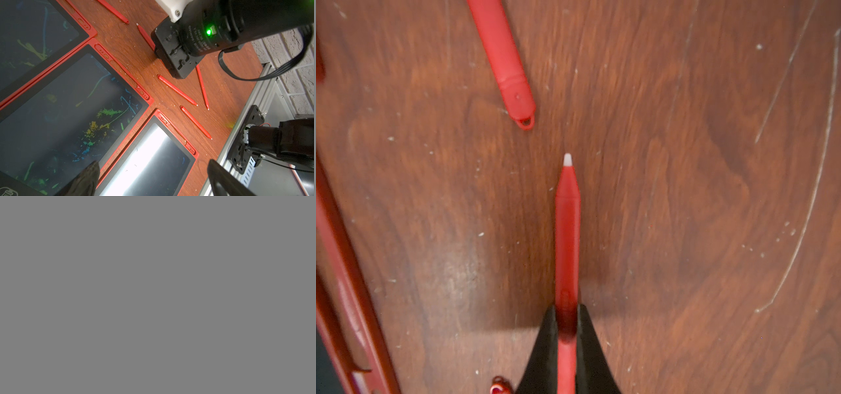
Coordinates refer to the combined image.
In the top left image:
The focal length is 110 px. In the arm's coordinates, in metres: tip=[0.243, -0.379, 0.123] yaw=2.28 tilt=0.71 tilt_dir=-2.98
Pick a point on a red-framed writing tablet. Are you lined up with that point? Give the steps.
Red-framed writing tablet: at (68, 110)
Where the gripper would land, going straight down: (130, 139)
Gap right in the picture ≈ -0.091 m
Gap up in the picture ≈ 0.046 m
Picture right, in the arm's axes = (cos(yaw), sin(yaw)) = (cos(2.28), sin(2.28)) = (-0.651, 0.759)
Picture up, in the arm's axes = (-sin(yaw), cos(yaw)) = (-0.759, -0.651)
Move = gap right * picture right + gap up * picture up = -0.091 * (-0.651, 0.759) + 0.046 * (-0.759, -0.651) = (0.024, -0.099) m
Target = tip + move = (0.243, -0.379) + (0.024, -0.099) = (0.267, -0.478) m
Distance to move = sqrt(0.024^2 + (-0.099)^2) = 0.102 m
Lined up (within 0.02 m)? 0.102 >= 0.02, so no
